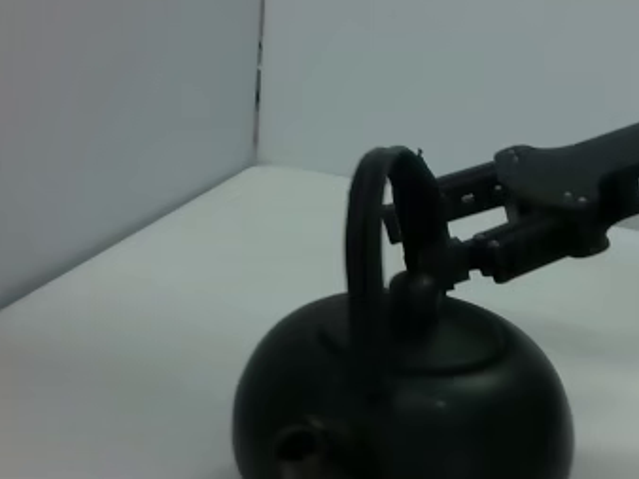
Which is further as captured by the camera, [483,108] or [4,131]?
[483,108]

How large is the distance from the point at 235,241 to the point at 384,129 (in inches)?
7.27

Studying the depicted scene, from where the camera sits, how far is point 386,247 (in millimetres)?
774

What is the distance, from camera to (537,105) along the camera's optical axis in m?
0.842

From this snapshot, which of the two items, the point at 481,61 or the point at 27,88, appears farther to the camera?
the point at 481,61

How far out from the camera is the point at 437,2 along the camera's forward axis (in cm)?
84.0

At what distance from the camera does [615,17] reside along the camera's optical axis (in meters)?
0.802

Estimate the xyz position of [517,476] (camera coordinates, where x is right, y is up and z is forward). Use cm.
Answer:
(7.0, -8.4, 40.7)

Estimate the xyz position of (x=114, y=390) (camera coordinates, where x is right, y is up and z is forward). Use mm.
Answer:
(-100, -74, 559)

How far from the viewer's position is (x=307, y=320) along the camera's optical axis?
0.447 metres

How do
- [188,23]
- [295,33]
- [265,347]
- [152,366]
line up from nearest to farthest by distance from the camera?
[265,347], [152,366], [188,23], [295,33]

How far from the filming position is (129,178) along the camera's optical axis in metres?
0.748

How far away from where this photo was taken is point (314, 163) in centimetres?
91.8

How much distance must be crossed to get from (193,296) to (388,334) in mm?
281

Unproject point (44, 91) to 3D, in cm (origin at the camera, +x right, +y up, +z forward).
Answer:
(-15.3, 8.2, 64.0)

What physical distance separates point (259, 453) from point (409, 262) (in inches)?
4.14

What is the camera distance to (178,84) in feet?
2.570

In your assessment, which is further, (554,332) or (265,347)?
(554,332)

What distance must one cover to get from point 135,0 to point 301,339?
348 millimetres

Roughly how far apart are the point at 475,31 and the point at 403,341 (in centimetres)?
46.5

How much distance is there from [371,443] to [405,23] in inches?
20.26

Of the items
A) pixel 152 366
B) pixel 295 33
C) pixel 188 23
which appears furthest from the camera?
pixel 295 33

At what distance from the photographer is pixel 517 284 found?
72.7cm
